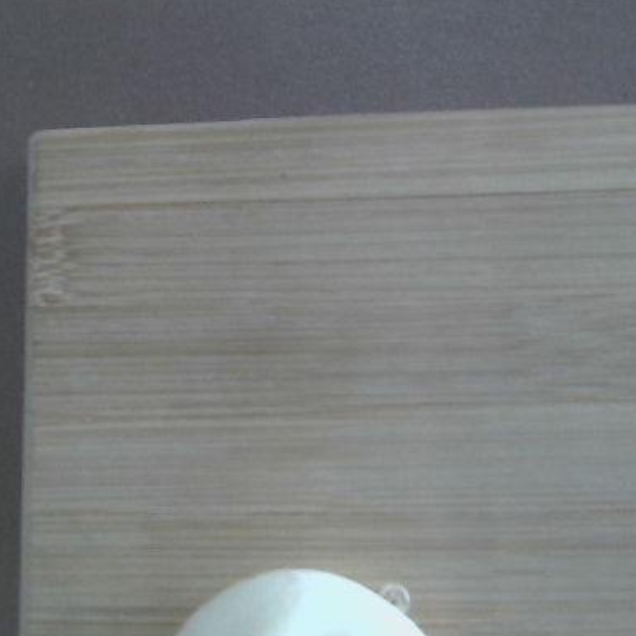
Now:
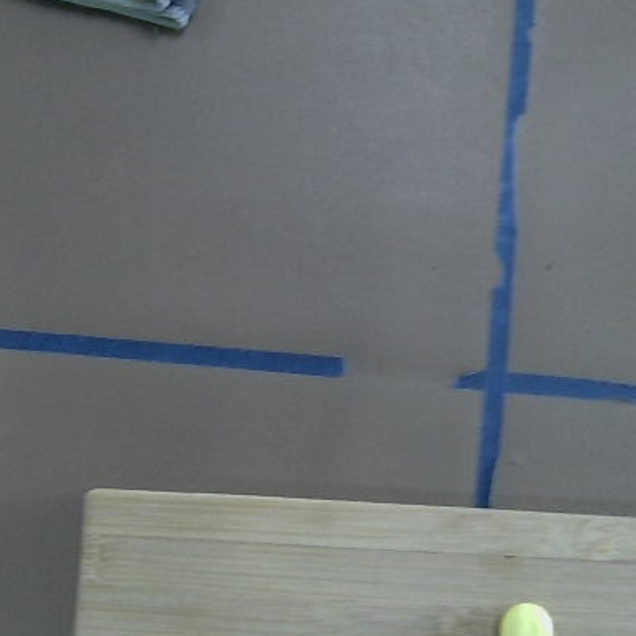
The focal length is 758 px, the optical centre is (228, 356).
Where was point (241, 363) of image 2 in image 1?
out of view
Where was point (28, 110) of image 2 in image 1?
out of view
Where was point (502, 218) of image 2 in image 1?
out of view
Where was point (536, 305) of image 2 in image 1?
out of view
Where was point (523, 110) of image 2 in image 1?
out of view
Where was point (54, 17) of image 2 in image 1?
out of view
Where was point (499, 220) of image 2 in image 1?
out of view
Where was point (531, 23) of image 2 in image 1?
out of view
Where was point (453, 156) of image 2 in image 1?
out of view
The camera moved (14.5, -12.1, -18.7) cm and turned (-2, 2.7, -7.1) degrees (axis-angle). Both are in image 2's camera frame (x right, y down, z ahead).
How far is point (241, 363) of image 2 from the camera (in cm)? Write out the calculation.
Same point in image 1: out of view, so can't triangulate
Depth ≈ 37.7 cm
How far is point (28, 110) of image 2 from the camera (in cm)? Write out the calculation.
Same point in image 1: out of view, so can't triangulate
Depth ≈ 38.6 cm
